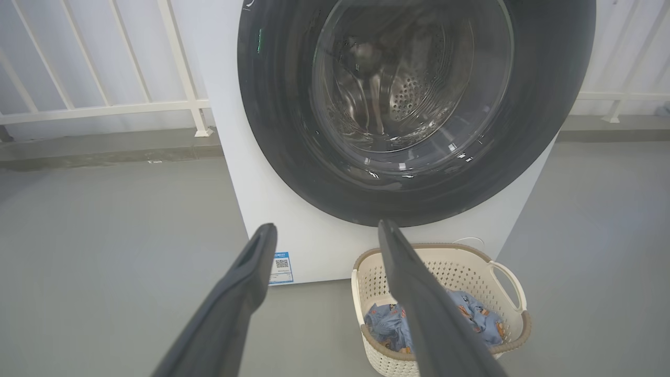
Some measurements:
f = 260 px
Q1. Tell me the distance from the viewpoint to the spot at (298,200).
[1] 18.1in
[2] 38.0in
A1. 1

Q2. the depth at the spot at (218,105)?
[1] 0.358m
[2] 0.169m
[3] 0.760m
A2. 1

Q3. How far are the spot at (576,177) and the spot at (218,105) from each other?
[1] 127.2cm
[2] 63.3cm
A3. 1

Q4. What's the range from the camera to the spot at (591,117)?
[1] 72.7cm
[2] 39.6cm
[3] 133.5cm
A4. 3

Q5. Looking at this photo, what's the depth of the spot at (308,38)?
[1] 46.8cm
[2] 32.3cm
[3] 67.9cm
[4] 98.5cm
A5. 2

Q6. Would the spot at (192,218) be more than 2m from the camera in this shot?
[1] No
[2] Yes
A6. 1

